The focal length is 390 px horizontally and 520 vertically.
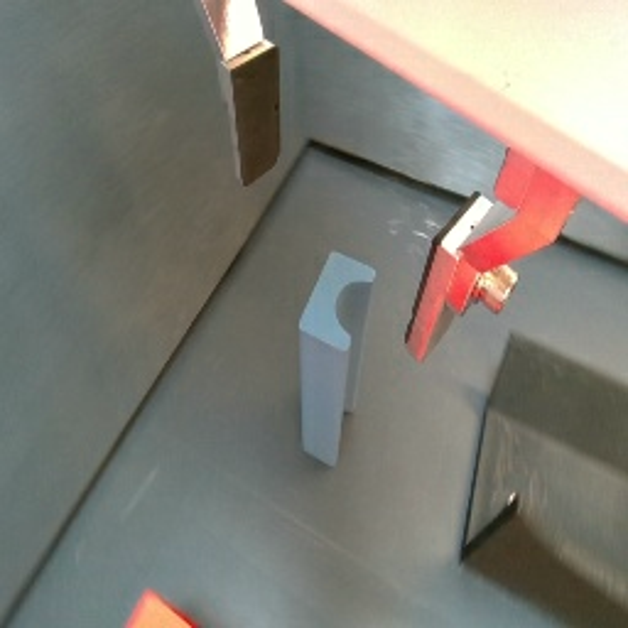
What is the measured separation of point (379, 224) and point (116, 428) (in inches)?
9.35

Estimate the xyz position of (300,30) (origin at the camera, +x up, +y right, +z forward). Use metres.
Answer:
(0.213, -0.006, 0.378)

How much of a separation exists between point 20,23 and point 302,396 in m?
0.233

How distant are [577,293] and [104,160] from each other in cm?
35.9

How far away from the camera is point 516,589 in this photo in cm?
20.0

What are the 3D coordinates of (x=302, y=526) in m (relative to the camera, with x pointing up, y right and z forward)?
(-0.092, -0.002, 0.225)

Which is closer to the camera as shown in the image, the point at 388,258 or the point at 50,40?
the point at 50,40

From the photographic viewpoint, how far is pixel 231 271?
0.315 m

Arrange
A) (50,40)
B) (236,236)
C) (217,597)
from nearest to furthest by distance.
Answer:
(217,597) < (50,40) < (236,236)

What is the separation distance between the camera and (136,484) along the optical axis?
237 millimetres

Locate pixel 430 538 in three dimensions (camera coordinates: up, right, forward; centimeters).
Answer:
(-9.7, 7.2, 22.1)

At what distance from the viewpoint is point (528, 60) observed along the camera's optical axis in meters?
0.063

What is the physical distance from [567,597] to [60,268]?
29.9 centimetres

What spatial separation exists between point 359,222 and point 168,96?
0.171 metres

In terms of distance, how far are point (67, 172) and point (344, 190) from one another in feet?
0.734

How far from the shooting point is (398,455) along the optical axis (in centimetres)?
24.4

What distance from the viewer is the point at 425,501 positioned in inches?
9.10

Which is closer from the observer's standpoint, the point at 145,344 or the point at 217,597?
the point at 217,597

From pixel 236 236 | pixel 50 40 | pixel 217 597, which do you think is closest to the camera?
pixel 217 597

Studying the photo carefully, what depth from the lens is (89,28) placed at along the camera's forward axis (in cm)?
25.0

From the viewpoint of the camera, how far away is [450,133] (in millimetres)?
341

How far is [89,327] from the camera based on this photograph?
236 mm

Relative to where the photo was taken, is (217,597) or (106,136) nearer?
(217,597)
